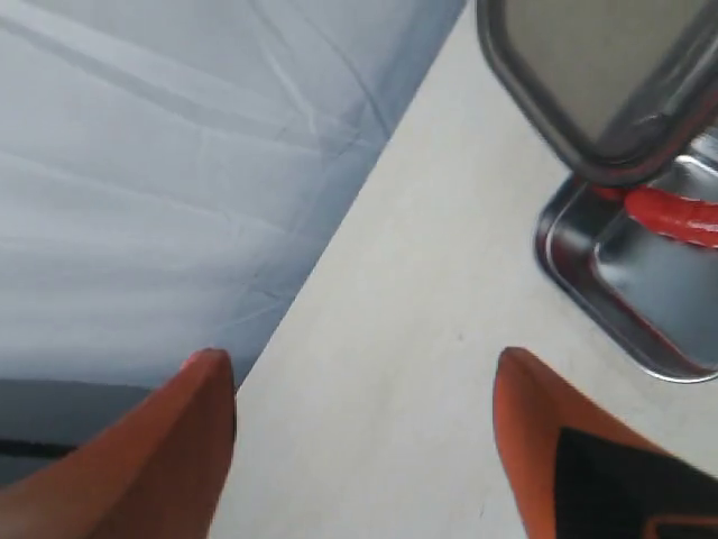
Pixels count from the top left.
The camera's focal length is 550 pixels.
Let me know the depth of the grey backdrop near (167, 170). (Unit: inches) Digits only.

24.0

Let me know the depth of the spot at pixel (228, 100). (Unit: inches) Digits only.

23.6

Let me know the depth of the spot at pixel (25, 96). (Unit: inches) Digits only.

20.0

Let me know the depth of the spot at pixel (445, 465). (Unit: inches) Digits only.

18.2

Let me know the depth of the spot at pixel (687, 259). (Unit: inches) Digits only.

14.4

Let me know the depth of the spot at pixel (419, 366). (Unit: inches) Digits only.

20.2

